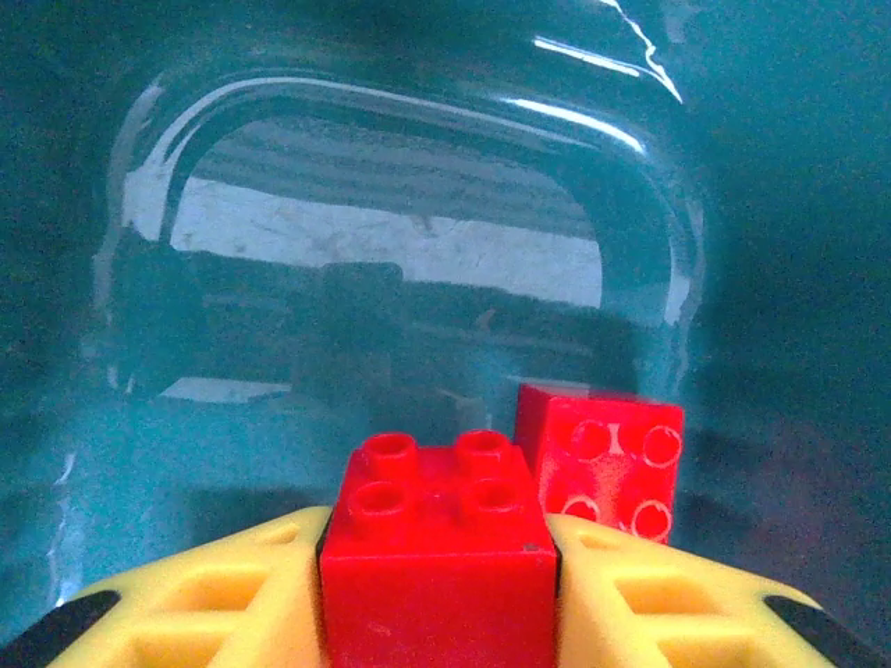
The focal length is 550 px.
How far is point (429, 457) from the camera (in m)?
0.096
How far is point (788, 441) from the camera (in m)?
0.107
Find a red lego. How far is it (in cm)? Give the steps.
Location: (437, 564)
Endpoints: (322, 549), (554, 549)
Size in pixels = 554 - 322 = 232 px
Physical size ≈ 3.1 cm
Depth = focal length × physical size / size in pixels = 550 × 3.1 / 232 = 7.3 cm
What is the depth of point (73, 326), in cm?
11.0
